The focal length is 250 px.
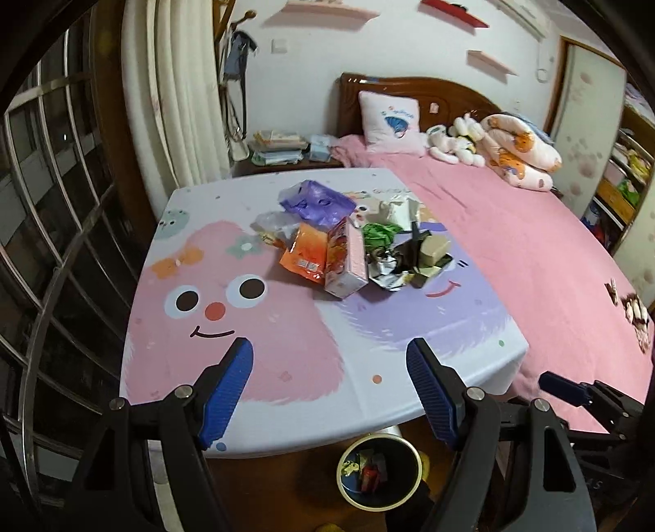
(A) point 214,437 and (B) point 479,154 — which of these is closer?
(A) point 214,437

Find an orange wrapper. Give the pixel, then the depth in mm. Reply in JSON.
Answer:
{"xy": [305, 251], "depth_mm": 402}

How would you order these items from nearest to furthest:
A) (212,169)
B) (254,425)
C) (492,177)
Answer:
(254,425) → (212,169) → (492,177)

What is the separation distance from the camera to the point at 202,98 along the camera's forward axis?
0.58 meters

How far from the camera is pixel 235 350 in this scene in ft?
0.33

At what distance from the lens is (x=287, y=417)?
10.30 inches

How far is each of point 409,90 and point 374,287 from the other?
143.6 cm

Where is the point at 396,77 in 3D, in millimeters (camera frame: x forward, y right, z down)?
(1149, 433, -1228)

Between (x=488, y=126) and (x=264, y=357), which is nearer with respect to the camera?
(x=264, y=357)

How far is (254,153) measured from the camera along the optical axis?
1.14 meters

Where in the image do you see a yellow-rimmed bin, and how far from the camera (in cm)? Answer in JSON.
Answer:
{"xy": [378, 470], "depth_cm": 66.8}

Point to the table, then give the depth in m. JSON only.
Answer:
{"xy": [286, 359], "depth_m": 0.312}

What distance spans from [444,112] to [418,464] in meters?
1.87

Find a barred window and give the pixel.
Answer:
[54,230]

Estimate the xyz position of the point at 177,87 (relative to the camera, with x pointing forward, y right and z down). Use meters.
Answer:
(0.433, -0.390, -0.495)

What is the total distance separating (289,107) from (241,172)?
1.650 ft

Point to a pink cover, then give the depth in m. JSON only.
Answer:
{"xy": [532, 253], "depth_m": 0.749}

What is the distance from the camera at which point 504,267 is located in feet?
2.19

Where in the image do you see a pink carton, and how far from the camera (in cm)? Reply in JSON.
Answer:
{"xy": [347, 262], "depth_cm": 34.6}

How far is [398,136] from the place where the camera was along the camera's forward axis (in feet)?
3.77

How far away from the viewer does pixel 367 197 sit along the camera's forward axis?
0.59m

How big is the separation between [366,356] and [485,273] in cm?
53.6

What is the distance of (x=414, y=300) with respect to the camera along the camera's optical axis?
0.39m
